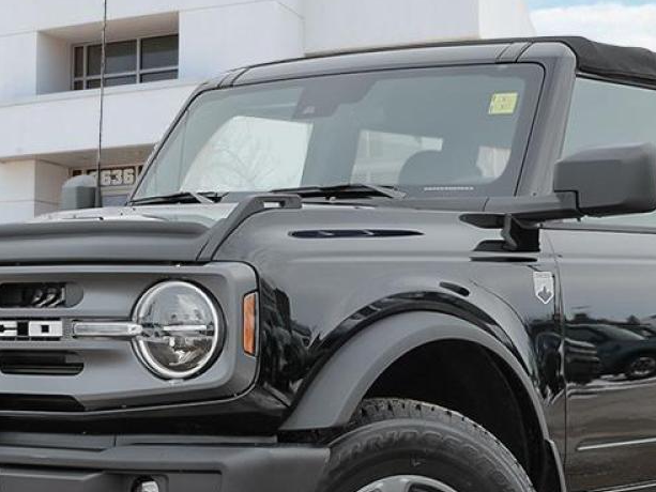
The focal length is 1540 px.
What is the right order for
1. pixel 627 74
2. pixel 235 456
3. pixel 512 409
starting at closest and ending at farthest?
pixel 235 456 < pixel 512 409 < pixel 627 74

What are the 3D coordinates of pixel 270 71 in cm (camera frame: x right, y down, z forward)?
(-22, -65, 579)

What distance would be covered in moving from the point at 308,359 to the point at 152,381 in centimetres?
41

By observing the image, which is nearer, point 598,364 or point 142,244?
point 142,244

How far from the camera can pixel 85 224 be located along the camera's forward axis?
3.93 metres

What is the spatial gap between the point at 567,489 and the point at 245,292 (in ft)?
5.29

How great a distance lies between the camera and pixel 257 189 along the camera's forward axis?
5.16 meters

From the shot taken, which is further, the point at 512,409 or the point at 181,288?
the point at 512,409

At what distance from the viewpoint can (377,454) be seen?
3.96 m

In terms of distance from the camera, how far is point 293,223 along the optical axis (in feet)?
13.2

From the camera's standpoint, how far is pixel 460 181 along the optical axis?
4.87m

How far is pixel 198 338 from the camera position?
12.3 feet

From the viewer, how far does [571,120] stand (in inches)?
201

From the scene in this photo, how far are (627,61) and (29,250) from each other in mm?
2477

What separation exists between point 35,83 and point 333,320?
79.3ft

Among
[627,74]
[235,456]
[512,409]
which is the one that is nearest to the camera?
[235,456]

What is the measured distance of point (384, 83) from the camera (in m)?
5.28

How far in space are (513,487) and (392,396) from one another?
537mm

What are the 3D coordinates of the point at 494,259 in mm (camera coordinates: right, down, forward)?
(494, 40, 4562)

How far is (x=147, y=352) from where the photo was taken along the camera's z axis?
3768 millimetres

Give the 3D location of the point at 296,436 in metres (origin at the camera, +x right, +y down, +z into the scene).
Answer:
(-0.08, 0.48, 3.85)

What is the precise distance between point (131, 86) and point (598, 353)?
21.1 meters

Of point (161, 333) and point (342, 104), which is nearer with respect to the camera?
point (161, 333)
